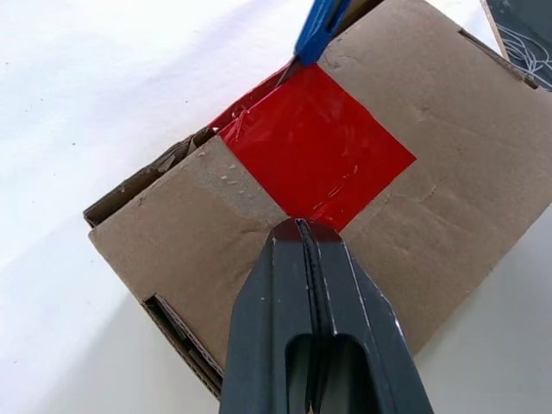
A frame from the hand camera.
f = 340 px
- grip width for the red tape: 2 in
- camera-to-red tape distance: 4 in
